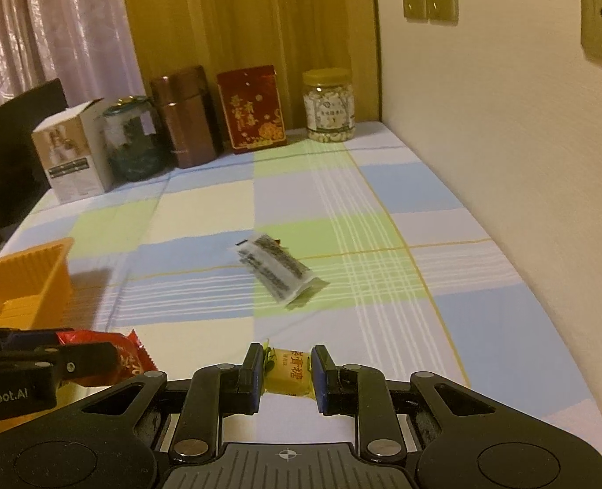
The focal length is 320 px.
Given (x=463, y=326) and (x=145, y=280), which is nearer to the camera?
(x=463, y=326)

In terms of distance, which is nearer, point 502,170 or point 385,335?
point 385,335

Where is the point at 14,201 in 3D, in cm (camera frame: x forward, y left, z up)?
(73.5, 88.9, 16.2)

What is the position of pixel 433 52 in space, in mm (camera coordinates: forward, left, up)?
(410, -202, 296)

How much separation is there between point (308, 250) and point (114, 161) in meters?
0.48

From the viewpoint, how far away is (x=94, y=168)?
0.55 metres

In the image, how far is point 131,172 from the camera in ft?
1.94

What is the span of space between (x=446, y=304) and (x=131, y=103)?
621 mm

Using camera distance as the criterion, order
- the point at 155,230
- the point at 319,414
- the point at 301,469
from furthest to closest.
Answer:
1. the point at 155,230
2. the point at 319,414
3. the point at 301,469

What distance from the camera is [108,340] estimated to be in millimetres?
171

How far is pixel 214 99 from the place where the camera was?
0.61 meters

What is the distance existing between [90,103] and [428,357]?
70.6cm

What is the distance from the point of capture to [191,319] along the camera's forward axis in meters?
0.31

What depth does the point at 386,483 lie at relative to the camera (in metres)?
0.04

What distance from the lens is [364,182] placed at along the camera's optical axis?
49.2 centimetres

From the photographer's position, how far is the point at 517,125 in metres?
0.28

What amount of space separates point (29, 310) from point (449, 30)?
0.70 metres

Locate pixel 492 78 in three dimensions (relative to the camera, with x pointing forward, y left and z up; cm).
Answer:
(29.8, -22.1, 19.6)

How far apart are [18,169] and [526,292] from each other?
1.17 metres

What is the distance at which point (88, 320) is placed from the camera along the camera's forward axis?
1.060 ft

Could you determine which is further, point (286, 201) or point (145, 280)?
point (286, 201)

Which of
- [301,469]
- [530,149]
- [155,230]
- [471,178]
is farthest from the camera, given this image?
[155,230]

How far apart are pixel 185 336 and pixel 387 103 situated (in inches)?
24.47
